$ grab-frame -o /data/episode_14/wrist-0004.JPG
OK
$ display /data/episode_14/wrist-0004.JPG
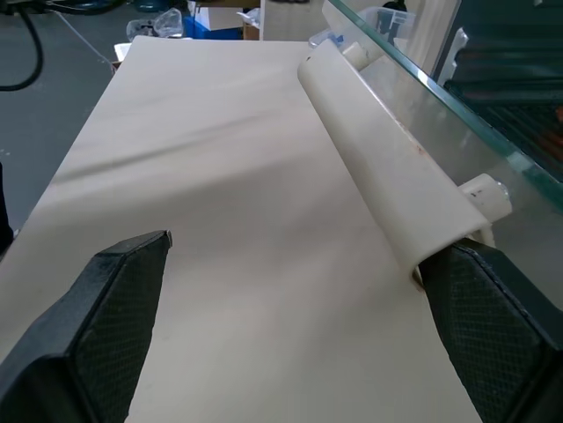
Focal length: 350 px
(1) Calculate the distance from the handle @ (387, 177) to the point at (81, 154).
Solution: 27.7 centimetres.
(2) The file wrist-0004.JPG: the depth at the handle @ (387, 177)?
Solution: 9.7 centimetres.
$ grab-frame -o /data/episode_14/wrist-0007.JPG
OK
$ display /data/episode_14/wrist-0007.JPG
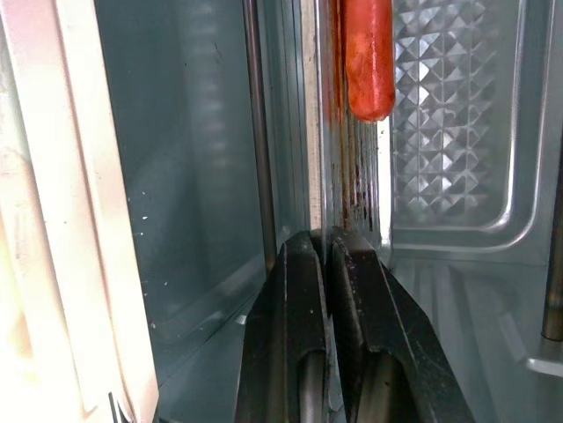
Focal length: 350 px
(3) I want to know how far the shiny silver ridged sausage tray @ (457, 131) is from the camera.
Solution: 27.9 centimetres.
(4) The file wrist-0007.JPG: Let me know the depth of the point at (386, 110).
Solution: 8.9 centimetres.
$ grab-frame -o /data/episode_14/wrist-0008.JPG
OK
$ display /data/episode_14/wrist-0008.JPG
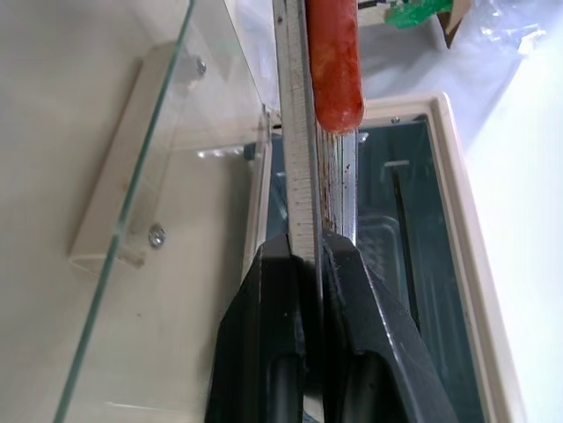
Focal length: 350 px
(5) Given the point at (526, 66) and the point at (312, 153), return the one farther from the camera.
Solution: The point at (526, 66).
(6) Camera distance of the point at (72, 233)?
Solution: 19.2 centimetres.
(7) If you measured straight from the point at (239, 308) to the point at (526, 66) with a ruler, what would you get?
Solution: 65.0 centimetres.
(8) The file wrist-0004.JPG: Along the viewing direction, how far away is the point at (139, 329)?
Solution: 7.7 centimetres.
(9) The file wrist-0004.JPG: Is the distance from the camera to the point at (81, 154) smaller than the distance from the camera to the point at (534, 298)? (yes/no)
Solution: No.
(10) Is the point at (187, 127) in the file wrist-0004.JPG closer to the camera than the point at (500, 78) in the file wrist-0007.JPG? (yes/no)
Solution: No.
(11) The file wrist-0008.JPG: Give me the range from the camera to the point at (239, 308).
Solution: 6.3 centimetres.
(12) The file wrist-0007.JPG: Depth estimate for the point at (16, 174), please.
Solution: 8.9 centimetres.
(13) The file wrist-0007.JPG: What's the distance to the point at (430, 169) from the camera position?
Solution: 29.4 centimetres.
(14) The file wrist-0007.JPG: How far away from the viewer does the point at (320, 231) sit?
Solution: 8.3 centimetres.
